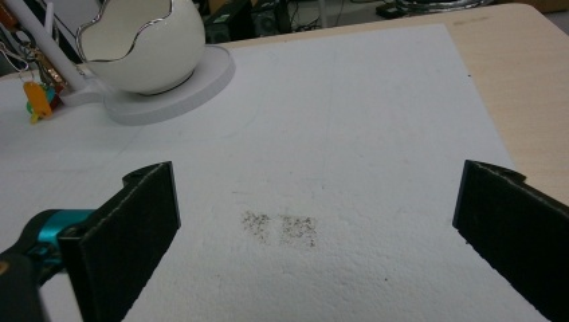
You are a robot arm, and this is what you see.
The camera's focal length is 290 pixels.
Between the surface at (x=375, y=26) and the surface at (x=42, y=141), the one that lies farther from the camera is the surface at (x=375, y=26).
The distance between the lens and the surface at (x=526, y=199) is 67 mm.
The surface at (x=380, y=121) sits 239 mm from the camera.
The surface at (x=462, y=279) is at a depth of 142 mm.
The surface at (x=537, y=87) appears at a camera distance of 248 mm.
